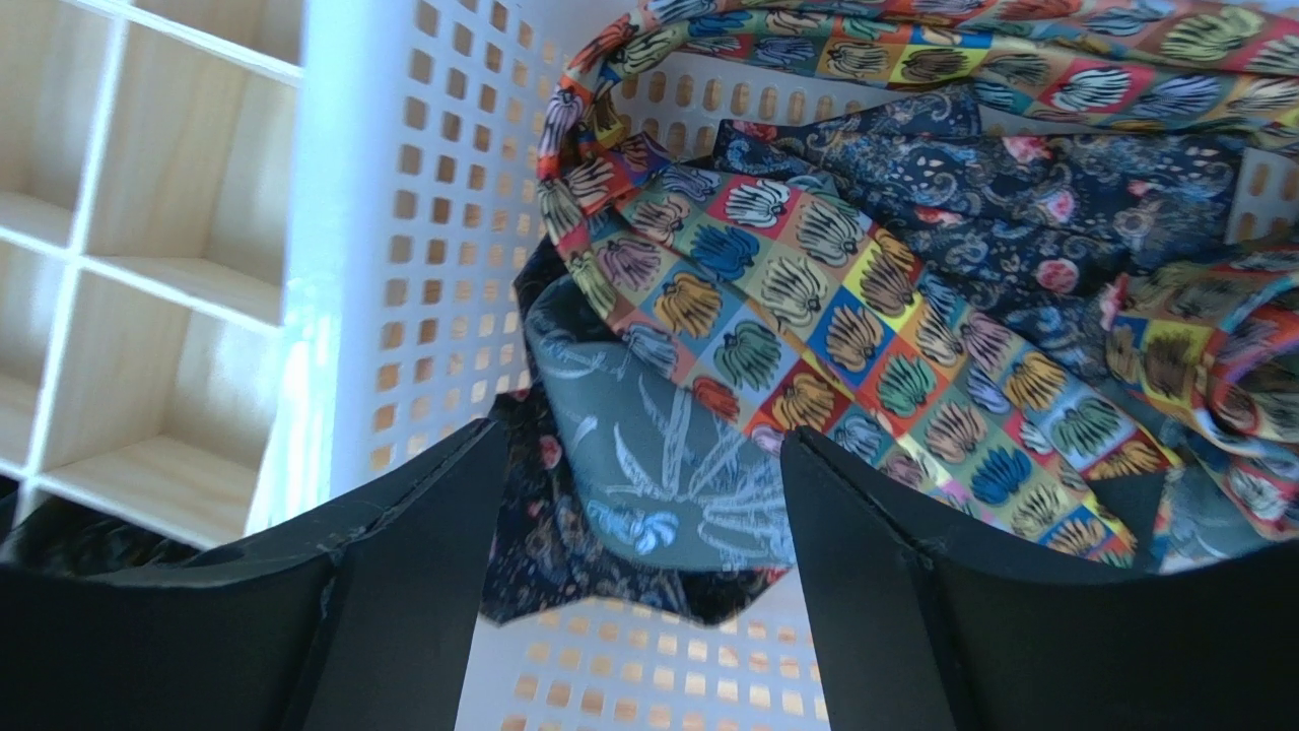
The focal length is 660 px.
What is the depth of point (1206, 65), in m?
0.17
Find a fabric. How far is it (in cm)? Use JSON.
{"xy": [678, 483], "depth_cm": 18.9}
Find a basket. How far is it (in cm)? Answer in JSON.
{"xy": [430, 74], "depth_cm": 14.7}
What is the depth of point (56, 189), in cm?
23.7
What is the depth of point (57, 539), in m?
0.23
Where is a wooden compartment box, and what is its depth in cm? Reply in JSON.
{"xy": [150, 82], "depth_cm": 19.9}
